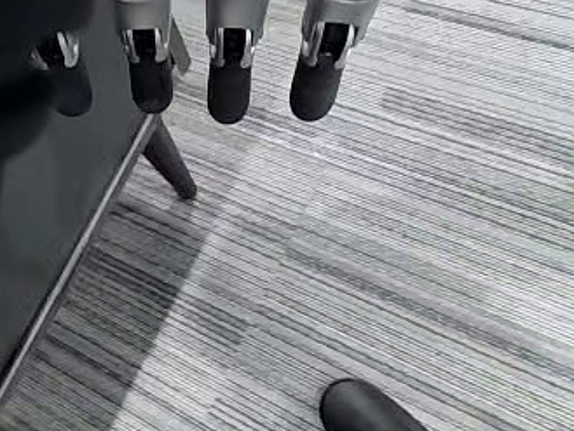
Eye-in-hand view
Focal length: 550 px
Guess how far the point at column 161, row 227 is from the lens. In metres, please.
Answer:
0.638 metres
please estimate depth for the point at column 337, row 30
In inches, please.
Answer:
5.6 inches
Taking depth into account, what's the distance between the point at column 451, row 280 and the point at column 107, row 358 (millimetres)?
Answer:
377 millimetres
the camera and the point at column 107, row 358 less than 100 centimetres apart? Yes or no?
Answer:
yes
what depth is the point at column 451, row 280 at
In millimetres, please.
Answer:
597 millimetres
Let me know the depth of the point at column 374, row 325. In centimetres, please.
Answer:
58.6 centimetres
